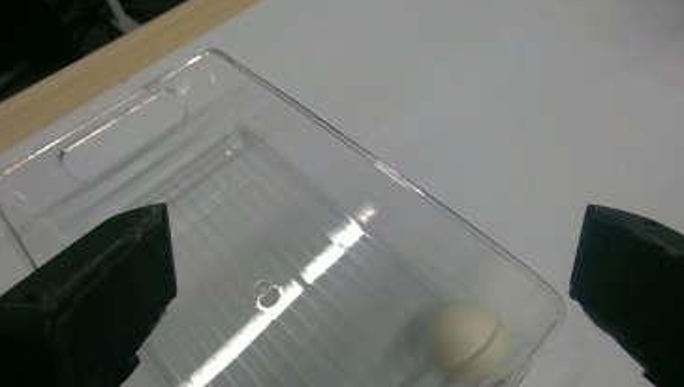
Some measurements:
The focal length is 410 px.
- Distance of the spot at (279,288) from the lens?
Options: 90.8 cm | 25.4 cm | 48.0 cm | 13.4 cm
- 25.4 cm
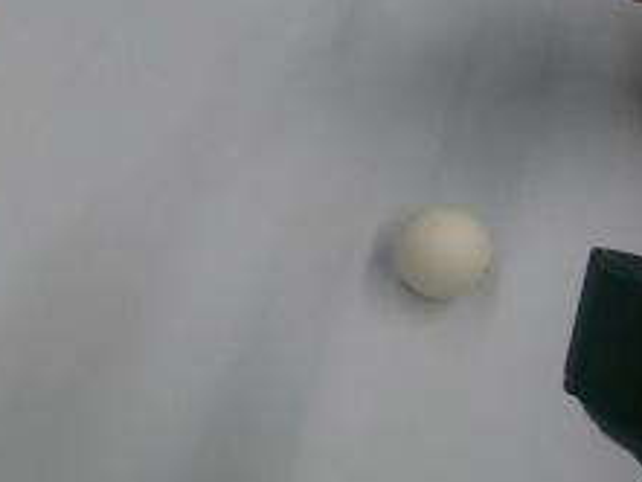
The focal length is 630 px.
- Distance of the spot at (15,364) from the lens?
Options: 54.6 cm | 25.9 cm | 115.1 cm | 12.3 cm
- 25.9 cm
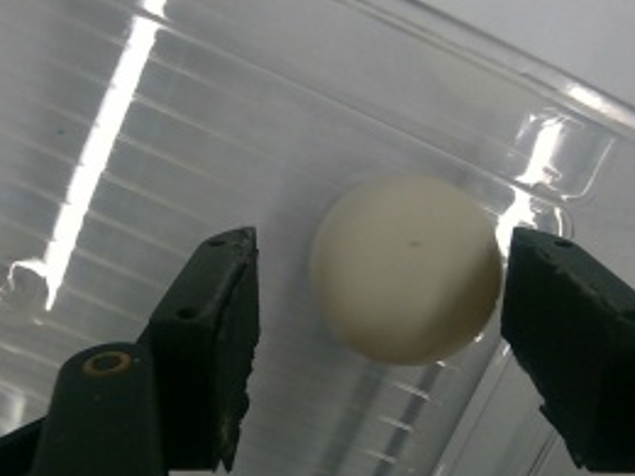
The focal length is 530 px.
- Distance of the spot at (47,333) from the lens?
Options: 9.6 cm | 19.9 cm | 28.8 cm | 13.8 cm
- 13.8 cm
